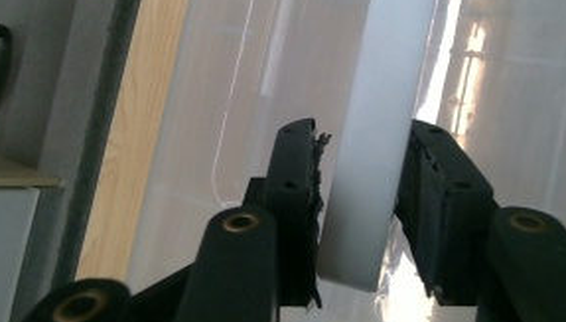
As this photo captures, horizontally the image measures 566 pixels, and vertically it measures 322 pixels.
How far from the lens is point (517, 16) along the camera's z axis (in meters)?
0.260

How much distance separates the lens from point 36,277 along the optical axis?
141.3 cm

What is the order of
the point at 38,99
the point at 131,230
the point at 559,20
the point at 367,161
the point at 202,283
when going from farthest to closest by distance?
the point at 38,99, the point at 131,230, the point at 559,20, the point at 367,161, the point at 202,283

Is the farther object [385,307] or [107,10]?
[107,10]

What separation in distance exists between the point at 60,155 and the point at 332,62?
1368 mm

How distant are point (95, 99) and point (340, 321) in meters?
1.284

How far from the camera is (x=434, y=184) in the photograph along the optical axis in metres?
0.084

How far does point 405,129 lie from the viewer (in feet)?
0.291

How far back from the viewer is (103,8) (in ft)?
4.563

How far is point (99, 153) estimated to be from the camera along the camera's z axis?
4.447 feet

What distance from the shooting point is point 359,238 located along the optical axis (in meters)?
0.091

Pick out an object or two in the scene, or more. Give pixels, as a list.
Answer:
- white handle bar (379, 91)

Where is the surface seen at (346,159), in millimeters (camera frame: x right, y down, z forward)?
(14, 0, 91)

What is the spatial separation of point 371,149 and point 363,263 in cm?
2.4

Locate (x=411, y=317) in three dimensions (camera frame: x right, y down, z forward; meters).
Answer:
(0.084, 0.101, 0.281)

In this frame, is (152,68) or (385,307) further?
(152,68)

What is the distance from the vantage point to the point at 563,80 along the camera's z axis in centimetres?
24.7

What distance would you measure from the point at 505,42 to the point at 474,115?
2.03 inches
